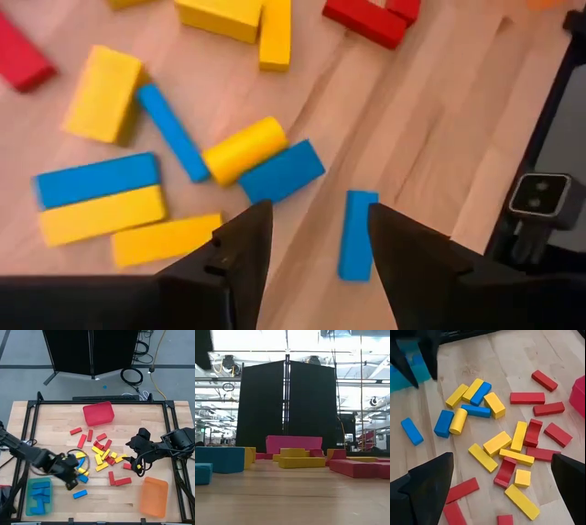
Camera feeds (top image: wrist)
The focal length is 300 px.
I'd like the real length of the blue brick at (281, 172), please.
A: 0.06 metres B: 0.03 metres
A
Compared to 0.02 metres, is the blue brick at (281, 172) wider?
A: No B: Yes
B
